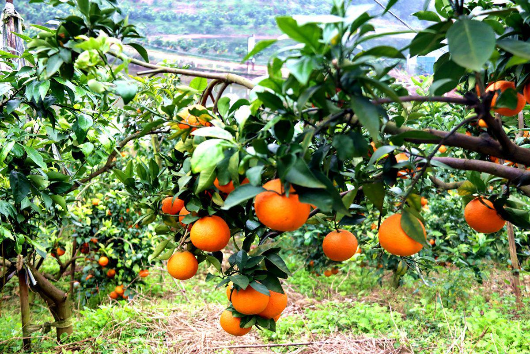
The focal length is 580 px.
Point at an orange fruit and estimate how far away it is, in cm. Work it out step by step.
Position in the image: (280, 207)
Endpoints: (258, 194), (304, 223)
Size in the image = √((304 - 258)² + (223 - 194)²) = 54 px
Actual size ≈ 8.7 cm
Distance from the camera = focal length · actual size / size in the image = 580 · 8.7 / 54 = 93.4 cm
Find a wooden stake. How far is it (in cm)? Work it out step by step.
Position in the image: (514, 265)
Endpoints: (509, 222), (520, 308)
Size in the image = √((520 - 509)² + (308 - 222)²) = 87 px
Actual size ≈ 41.2 cm
Distance from the camera = focal length · actual size / size in the image = 580 · 41.2 / 87 = 274.7 cm
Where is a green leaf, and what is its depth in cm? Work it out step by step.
Position in the image: (471, 43)
Endpoints: (461, 18), (480, 71)
Size in the image = √((480 - 461)² + (71 - 18)²) = 56 px
Actual size ≈ 8.1 cm
Distance from the camera = focal length · actual size / size in the image = 580 · 8.1 / 56 = 83.9 cm
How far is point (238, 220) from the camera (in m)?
1.219
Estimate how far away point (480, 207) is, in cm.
128.5
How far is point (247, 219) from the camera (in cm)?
124.8
